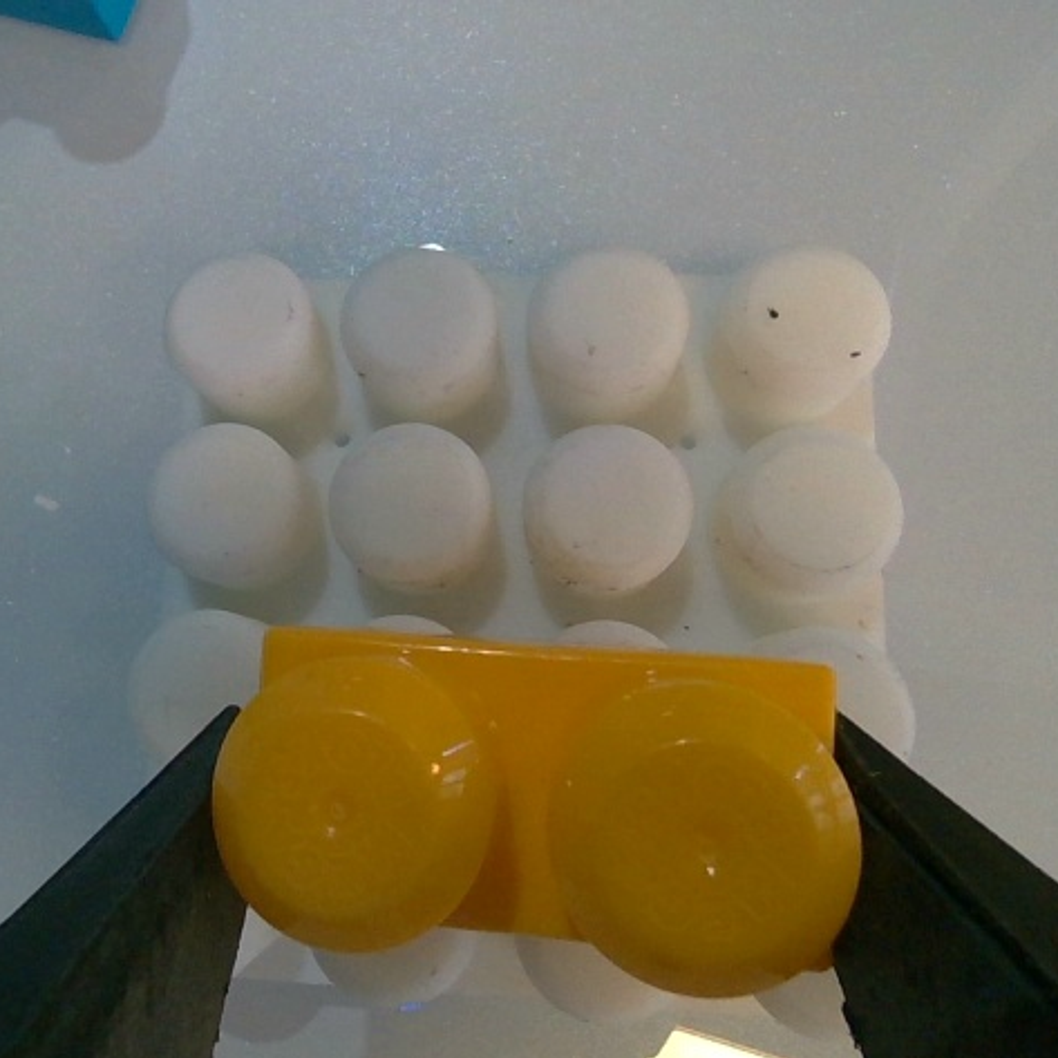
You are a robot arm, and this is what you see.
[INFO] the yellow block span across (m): 0.028
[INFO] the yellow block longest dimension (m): 0.055
